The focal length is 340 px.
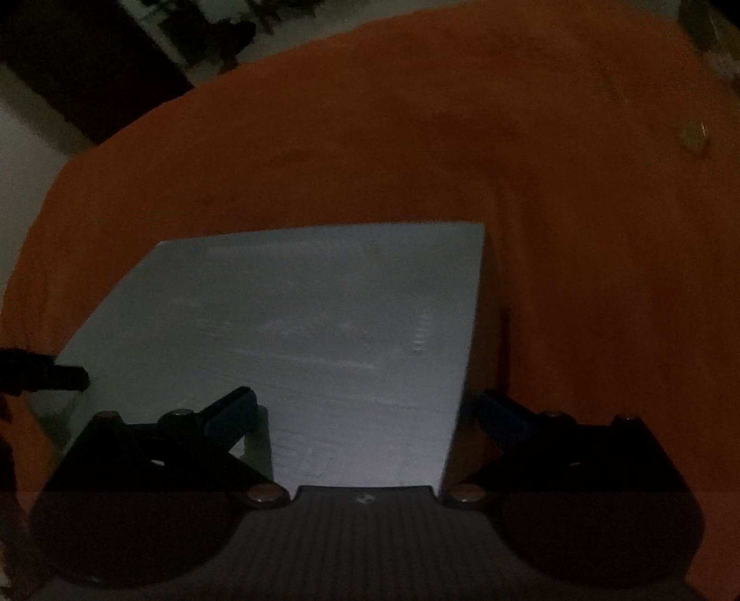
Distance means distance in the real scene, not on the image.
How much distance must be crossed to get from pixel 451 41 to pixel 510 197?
1.105 feet

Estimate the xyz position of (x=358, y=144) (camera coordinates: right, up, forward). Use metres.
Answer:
(-0.015, 0.205, 0.390)

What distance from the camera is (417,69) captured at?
412 mm

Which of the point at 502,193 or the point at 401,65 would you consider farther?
the point at 401,65

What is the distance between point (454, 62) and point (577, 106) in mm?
189

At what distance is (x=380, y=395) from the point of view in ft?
0.39

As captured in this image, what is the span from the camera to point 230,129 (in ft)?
1.65

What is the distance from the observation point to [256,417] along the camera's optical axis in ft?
0.40

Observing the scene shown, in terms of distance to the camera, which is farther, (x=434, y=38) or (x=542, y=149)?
(x=434, y=38)

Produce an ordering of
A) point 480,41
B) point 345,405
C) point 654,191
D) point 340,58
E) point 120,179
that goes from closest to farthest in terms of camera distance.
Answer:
point 345,405, point 654,191, point 480,41, point 340,58, point 120,179

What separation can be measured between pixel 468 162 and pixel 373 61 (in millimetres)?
286

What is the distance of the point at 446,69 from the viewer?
15.54 inches

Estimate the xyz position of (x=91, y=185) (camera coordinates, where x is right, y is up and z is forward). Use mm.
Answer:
(-791, 359, 695)

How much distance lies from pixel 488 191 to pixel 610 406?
230 millimetres

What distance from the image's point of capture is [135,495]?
0.05 m

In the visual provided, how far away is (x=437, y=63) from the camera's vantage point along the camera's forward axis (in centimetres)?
40.4

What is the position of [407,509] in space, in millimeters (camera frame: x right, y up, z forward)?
(7, -35, 54)

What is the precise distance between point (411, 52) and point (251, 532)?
596 mm

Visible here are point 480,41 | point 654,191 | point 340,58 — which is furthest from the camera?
point 340,58

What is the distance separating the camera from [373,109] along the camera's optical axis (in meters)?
0.41

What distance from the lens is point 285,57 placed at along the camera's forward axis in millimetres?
547

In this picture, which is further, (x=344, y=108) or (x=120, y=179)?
(x=120, y=179)
